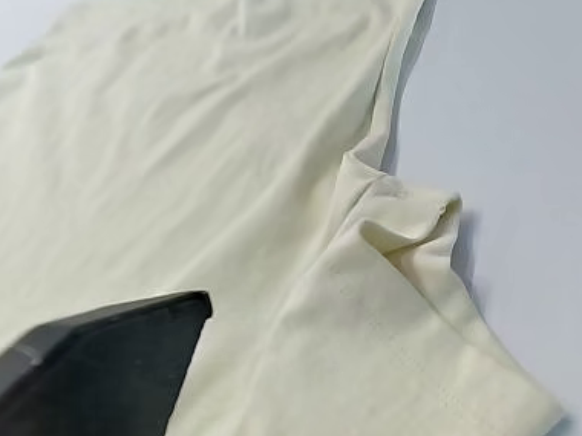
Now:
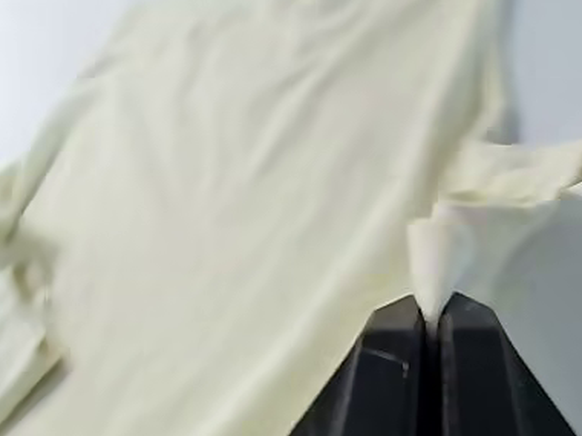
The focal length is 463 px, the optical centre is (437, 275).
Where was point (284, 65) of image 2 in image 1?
[203, 76]
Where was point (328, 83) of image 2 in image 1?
[240, 97]
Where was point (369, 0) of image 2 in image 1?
[294, 31]
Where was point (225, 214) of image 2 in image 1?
[112, 204]
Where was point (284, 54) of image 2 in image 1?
[205, 66]
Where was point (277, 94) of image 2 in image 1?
[191, 100]
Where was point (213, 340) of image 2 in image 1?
hidden
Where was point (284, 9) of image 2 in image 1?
[215, 28]
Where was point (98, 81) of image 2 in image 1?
[23, 70]
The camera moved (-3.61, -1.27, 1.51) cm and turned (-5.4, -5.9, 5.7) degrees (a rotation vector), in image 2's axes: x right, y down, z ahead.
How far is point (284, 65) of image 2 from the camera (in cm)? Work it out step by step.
Match in image 1: (203, 76)
Lens distortion: small
Corrected for the turn = (203, 76) rotated by (5.4, 5.9, -5.7) degrees = (231, 55)
Shift in x = 231 − 284 = -53 px
Pixels from centre = 231 − 437 = -206 px
Depth = (focal length × move right − pixels from centre × move ahead) / shift = (463 × (-3.61) − (-206) × 1.51) / (-53) = (-1671.43 − (-311.06)) / (-53) = -1360.37 / (-53) = 25.7 cm
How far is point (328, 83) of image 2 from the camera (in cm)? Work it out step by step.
Match in image 1: (240, 97)
Lens distortion: small
Corrected for the turn = (240, 97) rotated by (5.4, 5.9, -5.7) degrees = (269, 72)
Shift in x = 269 − 328 = -59 px
Pixels from centre = 269 − 437 = -168 px
Depth = (focal length × move right − pixels from centre × move ahead) / shift = (463 × (-3.61) − (-168) × 1.51) / (-59) = (-1671.43 − (-253.68)) / (-59) = -1417.75 / (-59) = 24.0 cm
